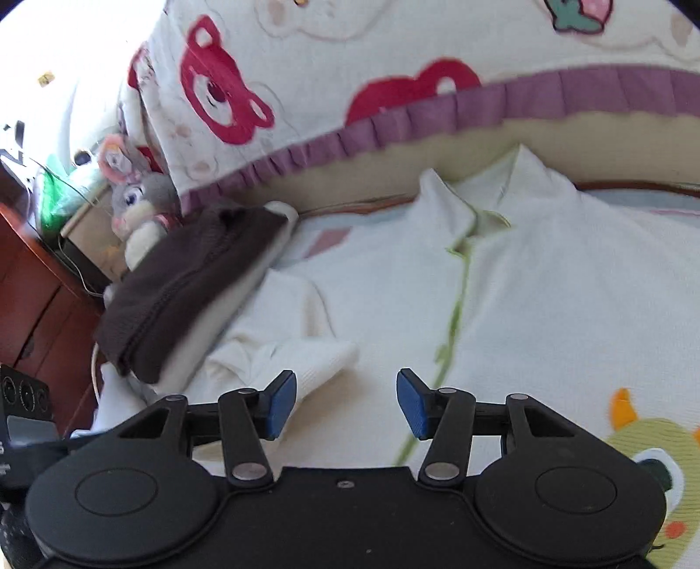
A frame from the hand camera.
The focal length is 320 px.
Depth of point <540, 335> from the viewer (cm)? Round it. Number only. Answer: 20
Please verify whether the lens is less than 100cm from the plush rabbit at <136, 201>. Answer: yes
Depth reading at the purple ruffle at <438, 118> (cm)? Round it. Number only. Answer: 31
